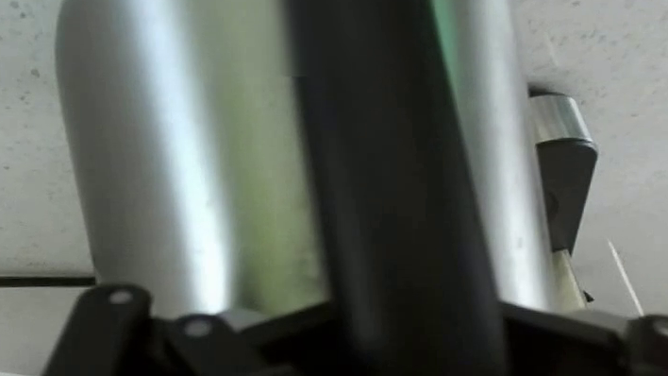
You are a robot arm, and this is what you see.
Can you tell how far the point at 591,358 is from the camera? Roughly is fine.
The depth is 5 in.
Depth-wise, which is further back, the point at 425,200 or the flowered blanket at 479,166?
The camera can't see the flowered blanket from here.
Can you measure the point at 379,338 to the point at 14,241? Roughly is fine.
About 14 in.
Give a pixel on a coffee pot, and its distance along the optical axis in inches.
172,95, 7 in
